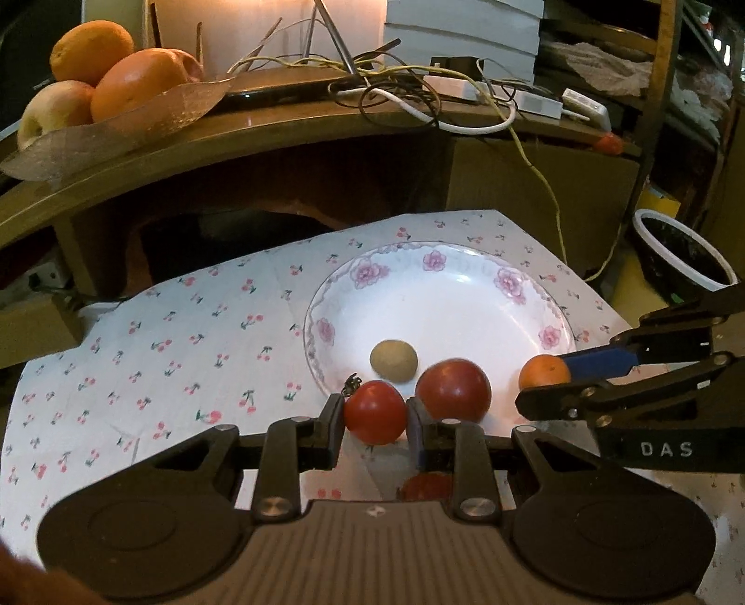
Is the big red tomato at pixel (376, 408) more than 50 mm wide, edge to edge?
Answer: no
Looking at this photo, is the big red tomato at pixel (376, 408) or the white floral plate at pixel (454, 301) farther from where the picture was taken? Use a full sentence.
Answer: Of the big red tomato at pixel (376, 408) and the white floral plate at pixel (454, 301), the camera is farther from the white floral plate.
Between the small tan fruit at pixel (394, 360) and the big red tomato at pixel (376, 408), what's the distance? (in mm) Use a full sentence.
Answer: The segment joining the small tan fruit at pixel (394, 360) and the big red tomato at pixel (376, 408) has a length of 76 mm.
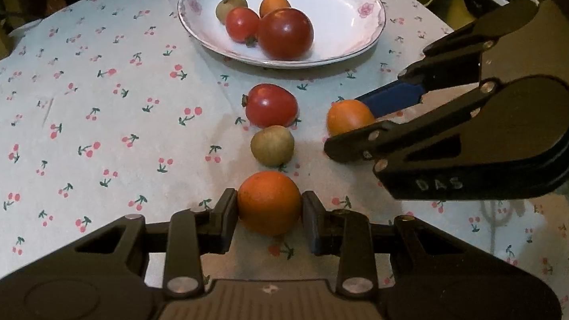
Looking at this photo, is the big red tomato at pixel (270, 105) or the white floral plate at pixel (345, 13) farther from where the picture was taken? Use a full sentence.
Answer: Of the big red tomato at pixel (270, 105) and the white floral plate at pixel (345, 13), the camera is farther from the white floral plate.
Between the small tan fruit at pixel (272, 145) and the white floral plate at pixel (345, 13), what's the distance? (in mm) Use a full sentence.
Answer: The segment joining the small tan fruit at pixel (272, 145) and the white floral plate at pixel (345, 13) has a length of 171 mm.
